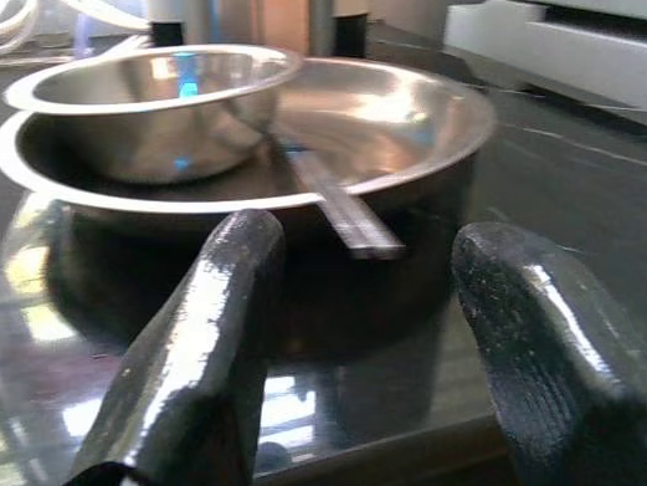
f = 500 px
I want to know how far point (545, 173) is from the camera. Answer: Somewhere near 24.1cm.
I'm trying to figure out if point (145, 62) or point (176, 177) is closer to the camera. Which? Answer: Point (176, 177), by the look of it.
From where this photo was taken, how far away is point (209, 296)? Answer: I'd estimate 6.7cm.
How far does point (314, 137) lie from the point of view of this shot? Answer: It's about 24.5cm away.
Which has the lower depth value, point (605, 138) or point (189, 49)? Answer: Point (189, 49) is nearer the lens.
